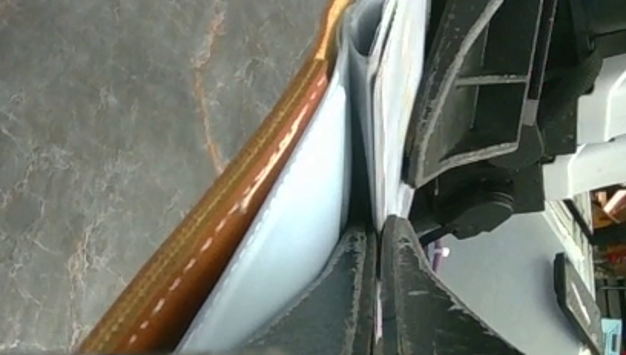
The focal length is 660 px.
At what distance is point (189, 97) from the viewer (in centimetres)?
39.2

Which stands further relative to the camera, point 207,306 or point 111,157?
point 111,157

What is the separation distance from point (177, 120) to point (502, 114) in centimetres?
21.2

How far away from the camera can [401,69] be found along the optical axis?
0.157 meters

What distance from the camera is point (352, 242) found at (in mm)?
121

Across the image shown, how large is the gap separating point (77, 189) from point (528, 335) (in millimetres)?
527

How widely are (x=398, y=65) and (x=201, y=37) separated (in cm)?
28.2

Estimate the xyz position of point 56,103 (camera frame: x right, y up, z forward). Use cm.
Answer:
(-11.8, 3.5, 32.1)

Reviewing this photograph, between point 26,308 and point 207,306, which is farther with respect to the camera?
point 26,308

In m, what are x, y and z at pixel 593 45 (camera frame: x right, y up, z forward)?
(0.136, 0.064, 0.306)

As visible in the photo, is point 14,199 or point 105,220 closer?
point 14,199

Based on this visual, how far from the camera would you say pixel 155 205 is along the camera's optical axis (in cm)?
35.1

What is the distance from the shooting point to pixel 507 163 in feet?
1.188

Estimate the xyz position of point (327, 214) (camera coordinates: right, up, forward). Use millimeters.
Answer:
(3, -7, 126)

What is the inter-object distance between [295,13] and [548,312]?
1.570ft

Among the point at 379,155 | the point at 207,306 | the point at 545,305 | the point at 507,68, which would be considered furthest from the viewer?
the point at 545,305

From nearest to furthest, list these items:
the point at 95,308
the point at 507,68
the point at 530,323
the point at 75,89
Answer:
the point at 507,68 → the point at 95,308 → the point at 75,89 → the point at 530,323

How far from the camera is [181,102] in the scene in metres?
0.385

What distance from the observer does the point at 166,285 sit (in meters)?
0.096

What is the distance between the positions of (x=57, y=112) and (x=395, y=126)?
0.215 m

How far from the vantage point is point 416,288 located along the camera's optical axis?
0.098 meters

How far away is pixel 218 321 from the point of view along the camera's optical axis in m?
0.096
